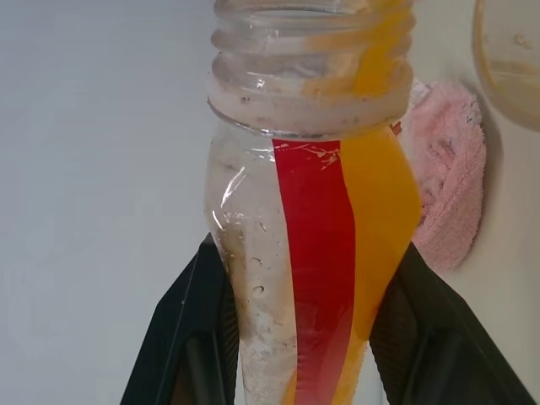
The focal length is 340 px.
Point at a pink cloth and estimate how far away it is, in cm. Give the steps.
Pixel: (447, 158)
Endpoints: (442, 83), (453, 268)
Apparent span = √((453 - 442)² + (268 - 83)²) = 185 px
True span ≈ 18.3 cm
Distance = focal length · true span / apparent span = 340 · 18.3 / 185 = 33.6 cm
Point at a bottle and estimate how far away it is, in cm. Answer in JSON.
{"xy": [312, 206], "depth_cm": 6.0}
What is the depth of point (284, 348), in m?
0.077
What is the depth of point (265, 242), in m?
0.065
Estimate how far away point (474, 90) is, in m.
0.336
